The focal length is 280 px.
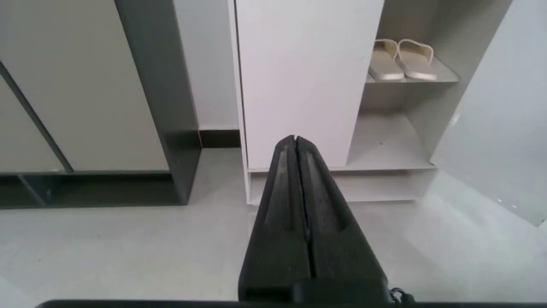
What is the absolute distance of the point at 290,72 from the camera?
536 mm

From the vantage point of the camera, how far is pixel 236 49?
0.500 meters

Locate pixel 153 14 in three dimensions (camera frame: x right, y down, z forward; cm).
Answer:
(-24.9, -29.7, 57.6)

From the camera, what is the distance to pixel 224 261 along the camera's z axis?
2.202ft

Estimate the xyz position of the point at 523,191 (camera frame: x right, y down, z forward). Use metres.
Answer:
(0.520, 0.069, 0.573)

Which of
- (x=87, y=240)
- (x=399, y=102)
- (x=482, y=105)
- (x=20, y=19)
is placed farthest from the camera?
(x=399, y=102)

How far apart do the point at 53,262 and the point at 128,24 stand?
0.586 meters

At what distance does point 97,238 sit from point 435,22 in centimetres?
103.7

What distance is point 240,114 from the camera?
595mm

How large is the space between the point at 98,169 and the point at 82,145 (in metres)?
0.080

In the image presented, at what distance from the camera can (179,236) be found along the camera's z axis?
71.9 cm

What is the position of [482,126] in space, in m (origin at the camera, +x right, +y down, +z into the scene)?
(0.446, -0.067, 0.589)

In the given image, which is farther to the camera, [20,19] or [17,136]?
[17,136]

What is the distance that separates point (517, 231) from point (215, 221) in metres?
0.825

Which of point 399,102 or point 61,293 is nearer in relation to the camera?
point 61,293

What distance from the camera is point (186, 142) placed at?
0.806 m

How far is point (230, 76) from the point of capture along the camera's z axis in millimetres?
824

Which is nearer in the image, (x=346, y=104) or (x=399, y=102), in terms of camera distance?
(x=346, y=104)

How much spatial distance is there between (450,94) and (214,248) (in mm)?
678

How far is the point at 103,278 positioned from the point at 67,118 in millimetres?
367

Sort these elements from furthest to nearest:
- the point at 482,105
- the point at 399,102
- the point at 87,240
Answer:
the point at 399,102 → the point at 87,240 → the point at 482,105

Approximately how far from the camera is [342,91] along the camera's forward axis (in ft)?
1.864

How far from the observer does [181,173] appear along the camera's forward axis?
752 mm
